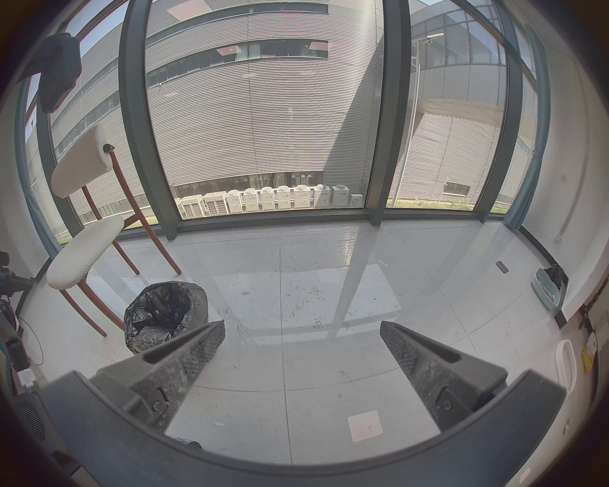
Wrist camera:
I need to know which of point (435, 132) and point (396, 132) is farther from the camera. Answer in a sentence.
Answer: My answer is point (435, 132).
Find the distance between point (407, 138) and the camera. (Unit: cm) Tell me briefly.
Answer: About 87.9 cm.
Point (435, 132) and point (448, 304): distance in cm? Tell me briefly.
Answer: About 116.3 cm apart.
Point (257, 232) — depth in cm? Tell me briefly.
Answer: Approximately 105.4 cm.
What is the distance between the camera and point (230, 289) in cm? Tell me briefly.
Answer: 71.6 cm from the camera.
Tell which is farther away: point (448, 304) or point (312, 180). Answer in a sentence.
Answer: That would be point (312, 180).
